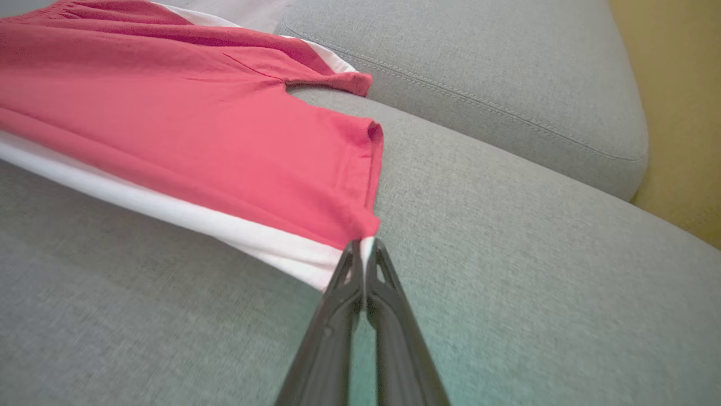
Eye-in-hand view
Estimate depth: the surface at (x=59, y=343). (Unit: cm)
11.7 cm.
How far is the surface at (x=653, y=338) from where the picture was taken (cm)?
16.7 cm.
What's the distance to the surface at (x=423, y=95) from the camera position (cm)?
35.1 cm.
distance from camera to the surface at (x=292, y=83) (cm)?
24.3 cm.
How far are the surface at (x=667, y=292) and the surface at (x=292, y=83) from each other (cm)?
33.3 cm.
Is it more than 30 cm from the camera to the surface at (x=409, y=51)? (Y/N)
Y.
